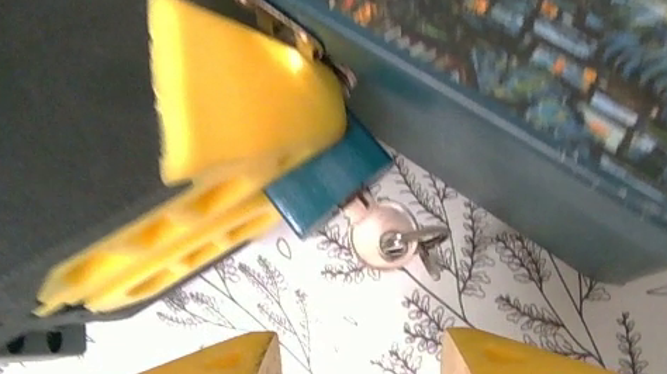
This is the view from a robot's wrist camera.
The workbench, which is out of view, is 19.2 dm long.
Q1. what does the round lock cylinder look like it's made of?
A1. Silver-coloured metal

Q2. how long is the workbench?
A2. The workbench is 19.2 dm long.

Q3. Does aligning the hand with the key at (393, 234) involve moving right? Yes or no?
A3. yes

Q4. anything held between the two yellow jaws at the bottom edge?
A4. No, only the patterned surface shows between them.

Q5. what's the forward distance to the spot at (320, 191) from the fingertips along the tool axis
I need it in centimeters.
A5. The spot at (320, 191): 2.3 cm.

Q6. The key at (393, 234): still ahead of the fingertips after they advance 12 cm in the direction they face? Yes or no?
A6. no

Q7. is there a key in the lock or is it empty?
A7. Key inserted

